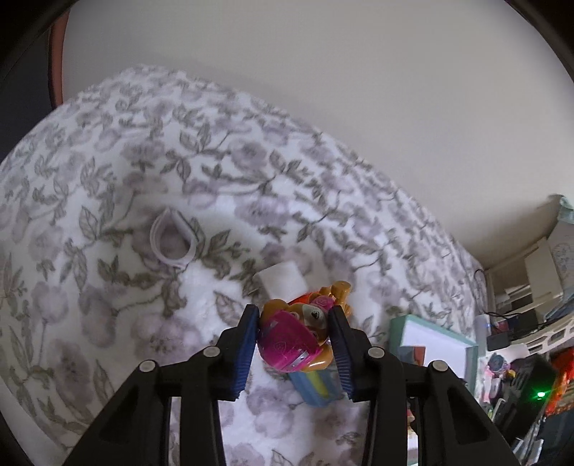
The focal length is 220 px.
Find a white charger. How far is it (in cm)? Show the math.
Position in the image: (282, 280)
Edges: (264, 291), (301, 272)
Size in the image = √((301 − 264)² + (291 − 272)²) = 42 px
Physical size ≈ 4.3 cm
Depth = focal length × physical size / size in the image = 220 × 4.3 / 42 = 22.5 cm
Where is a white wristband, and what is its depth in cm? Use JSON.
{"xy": [172, 244], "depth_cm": 21.2}
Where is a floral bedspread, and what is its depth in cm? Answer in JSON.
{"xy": [108, 287], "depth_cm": 16.4}
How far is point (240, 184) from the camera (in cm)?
28.1
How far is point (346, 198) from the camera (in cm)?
35.1
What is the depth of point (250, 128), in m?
0.340
